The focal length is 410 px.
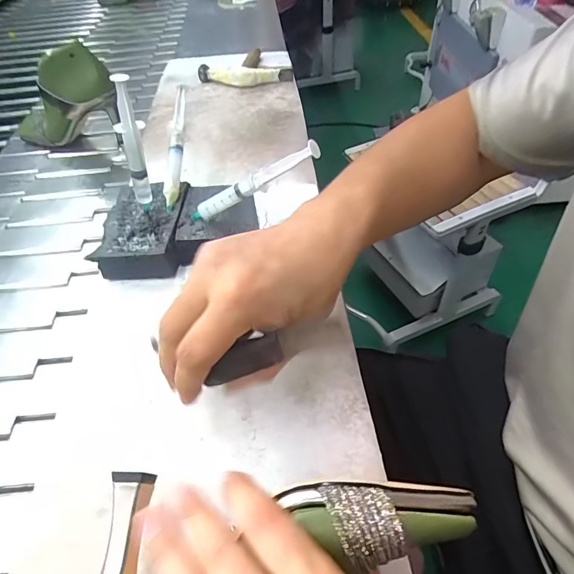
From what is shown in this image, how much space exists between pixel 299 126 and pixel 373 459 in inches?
20.13

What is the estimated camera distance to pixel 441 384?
19.82 inches

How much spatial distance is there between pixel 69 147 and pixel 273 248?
0.668 m

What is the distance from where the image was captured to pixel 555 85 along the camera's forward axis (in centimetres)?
29.2

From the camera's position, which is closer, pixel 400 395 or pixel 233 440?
pixel 233 440

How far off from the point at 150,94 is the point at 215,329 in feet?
2.796

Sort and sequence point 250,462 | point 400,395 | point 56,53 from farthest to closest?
1. point 56,53
2. point 400,395
3. point 250,462

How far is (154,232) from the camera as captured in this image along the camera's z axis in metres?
0.434

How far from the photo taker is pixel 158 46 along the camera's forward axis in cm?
110.9

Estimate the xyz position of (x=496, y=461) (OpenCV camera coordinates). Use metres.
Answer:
(0.239, 0.198, 0.467)

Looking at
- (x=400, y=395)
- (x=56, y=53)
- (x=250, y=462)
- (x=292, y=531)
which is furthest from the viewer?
(x=56, y=53)

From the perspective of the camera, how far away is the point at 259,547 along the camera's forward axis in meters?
0.183

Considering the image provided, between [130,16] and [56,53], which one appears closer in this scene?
[56,53]

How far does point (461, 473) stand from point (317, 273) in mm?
358

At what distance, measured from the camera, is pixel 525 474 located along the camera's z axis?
1.065 ft

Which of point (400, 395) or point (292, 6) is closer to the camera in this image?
point (400, 395)

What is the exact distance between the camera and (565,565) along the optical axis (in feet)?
0.942

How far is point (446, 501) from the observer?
0.705ft

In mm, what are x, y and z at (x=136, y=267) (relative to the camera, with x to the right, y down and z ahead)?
(-153, -20, 417)

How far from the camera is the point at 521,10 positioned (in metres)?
1.243

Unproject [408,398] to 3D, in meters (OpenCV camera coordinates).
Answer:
(0.150, 0.138, 0.506)

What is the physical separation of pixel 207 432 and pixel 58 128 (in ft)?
2.147

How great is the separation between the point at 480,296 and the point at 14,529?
1.186 meters
